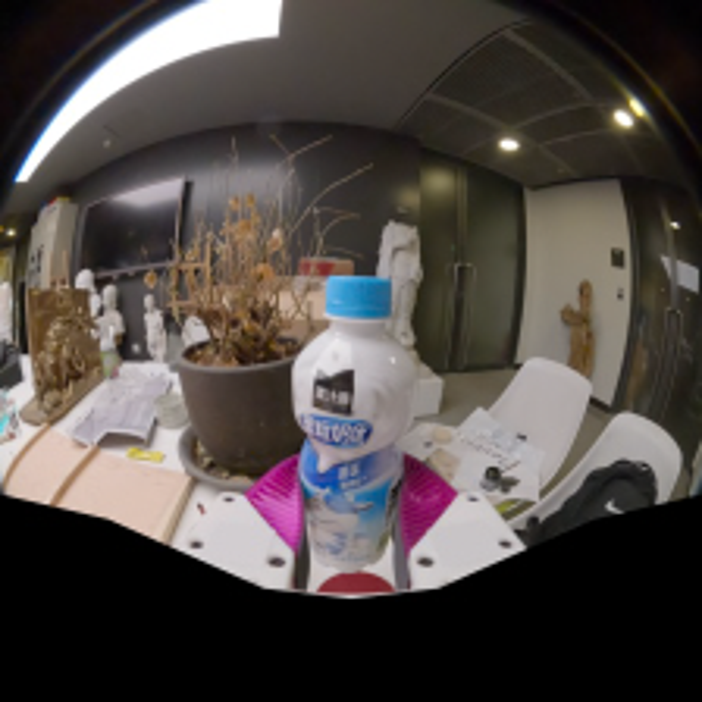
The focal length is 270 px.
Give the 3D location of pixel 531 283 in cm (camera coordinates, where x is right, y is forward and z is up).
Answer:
(248.9, 314.5, 91.9)

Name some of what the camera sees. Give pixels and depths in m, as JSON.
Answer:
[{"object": "plastic bottle", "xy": [358, 424], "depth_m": 0.093}]

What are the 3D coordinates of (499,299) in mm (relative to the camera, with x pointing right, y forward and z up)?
(1911, 3154, 652)

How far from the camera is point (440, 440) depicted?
985mm

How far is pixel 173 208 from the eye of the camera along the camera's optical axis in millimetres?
1858

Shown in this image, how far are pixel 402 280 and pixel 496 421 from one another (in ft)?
4.585

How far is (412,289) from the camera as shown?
2157 millimetres

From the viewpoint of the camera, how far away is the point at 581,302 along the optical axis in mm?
2104

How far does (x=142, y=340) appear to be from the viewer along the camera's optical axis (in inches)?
85.47

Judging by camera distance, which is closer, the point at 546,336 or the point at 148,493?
the point at 148,493

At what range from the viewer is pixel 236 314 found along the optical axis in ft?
1.232

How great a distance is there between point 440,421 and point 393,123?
9.381 feet

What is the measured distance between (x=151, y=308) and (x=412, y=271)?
7.373 ft

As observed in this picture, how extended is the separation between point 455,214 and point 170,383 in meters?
3.175

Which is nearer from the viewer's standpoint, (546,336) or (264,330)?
(264,330)

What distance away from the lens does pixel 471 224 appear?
2.804 meters

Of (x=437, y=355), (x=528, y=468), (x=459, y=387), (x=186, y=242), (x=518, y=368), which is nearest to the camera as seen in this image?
(x=528, y=468)

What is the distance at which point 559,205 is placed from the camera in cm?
231.2
